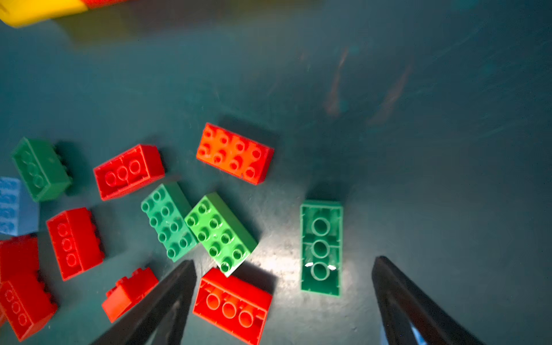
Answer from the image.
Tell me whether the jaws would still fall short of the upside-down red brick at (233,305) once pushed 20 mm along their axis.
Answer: yep
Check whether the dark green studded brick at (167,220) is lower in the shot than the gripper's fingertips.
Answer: Nope.
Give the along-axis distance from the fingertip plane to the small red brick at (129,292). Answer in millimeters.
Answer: 51 mm forward.
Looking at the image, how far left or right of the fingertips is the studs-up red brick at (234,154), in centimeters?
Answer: 3.4 cm left, more or less.
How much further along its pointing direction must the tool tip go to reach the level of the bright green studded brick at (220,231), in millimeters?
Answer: 65 mm more.
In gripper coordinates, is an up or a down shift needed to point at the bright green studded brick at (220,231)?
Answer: In the gripper frame, the vertical direction toward the bright green studded brick at (220,231) is down.
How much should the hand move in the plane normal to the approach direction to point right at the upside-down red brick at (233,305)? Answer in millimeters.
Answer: The in-plane displacement from the gripper axis to the upside-down red brick at (233,305) amounts to 36 mm left and 90 mm down.
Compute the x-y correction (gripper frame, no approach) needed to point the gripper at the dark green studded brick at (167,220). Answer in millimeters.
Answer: The sideways and vertical offset from the gripper's axis to the dark green studded brick at (167,220) is 102 mm left and 43 mm down.
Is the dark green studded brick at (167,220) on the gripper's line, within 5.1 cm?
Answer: nope
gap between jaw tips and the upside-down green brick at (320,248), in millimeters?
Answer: About 70 mm from the upside-down green brick at (320,248).
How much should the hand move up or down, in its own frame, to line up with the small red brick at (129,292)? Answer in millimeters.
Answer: The gripper's vertical error to the small red brick at (129,292), expressed in its own frame, is 100 mm down.
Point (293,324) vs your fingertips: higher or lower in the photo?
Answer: In the photo, point (293,324) appears lower than the fingertips.
